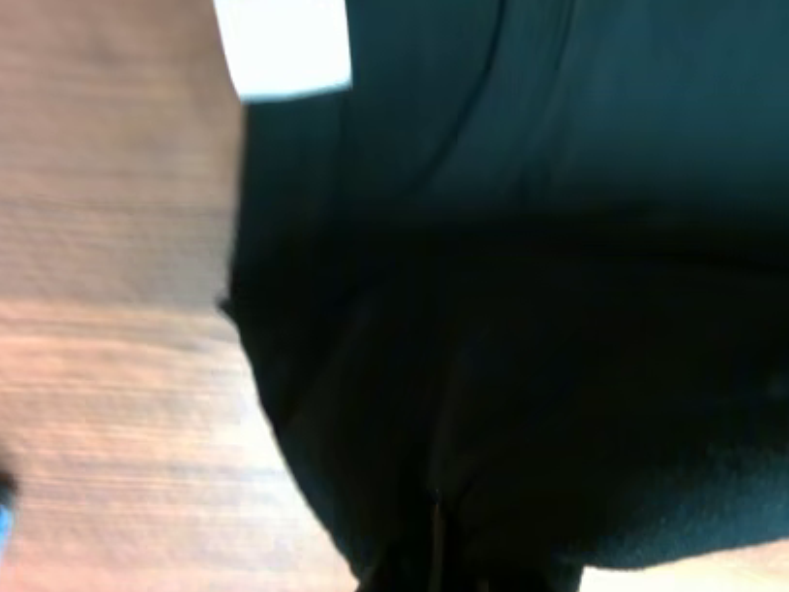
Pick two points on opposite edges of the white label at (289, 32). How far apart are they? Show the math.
Real span ≈ 3.6 cm
Endpoints: (224, 43), (346, 23)
Apparent span = √((346 − 224)² + (43 − 23)²) = 124 px
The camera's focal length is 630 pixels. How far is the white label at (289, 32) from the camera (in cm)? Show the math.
Distance from the camera = focal length × real span / apparent span = 630 × 3.6 / 124 = 18.3 cm
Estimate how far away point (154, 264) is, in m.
0.21
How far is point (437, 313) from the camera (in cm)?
21.6
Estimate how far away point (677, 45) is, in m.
0.19
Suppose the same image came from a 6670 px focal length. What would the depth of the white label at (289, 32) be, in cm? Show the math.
Distance from the camera = focal length × real span / apparent span = 6670 × 3.6 / 124 = 193.6 cm
